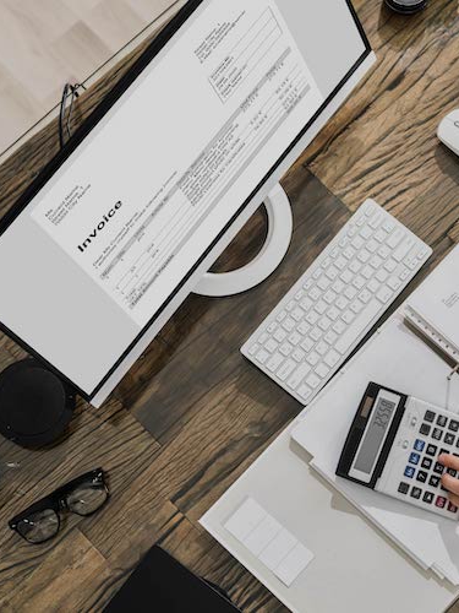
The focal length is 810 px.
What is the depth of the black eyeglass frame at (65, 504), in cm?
116.6
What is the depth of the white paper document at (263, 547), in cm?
116.2
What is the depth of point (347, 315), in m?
1.248
